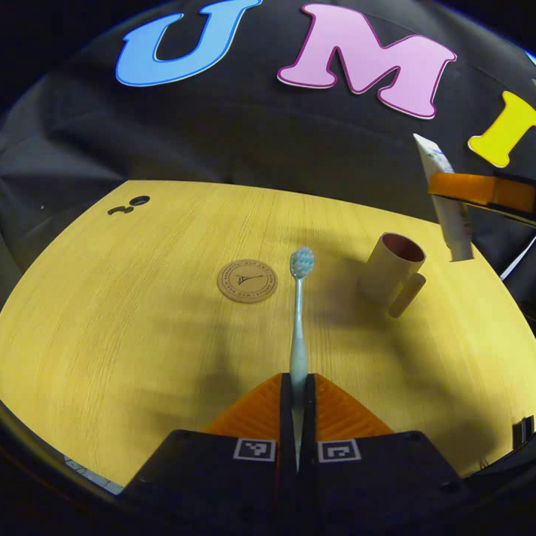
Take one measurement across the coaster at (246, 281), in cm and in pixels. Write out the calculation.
Actual size ≈ 8.9 cm
Edge pixels: (217, 281), (278, 281)
Size in the image = 278 - 217 = 61 px
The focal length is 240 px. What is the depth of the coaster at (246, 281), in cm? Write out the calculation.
Distance = focal length · actual size / size in the image = 240 · 8.9 / 61 = 35.0 cm
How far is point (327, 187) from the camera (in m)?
0.588
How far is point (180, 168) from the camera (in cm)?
50.4
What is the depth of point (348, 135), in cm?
44.8
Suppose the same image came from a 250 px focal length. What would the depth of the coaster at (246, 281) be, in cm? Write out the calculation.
Distance = focal length · actual size / size in the image = 250 · 8.9 / 61 = 36.5 cm
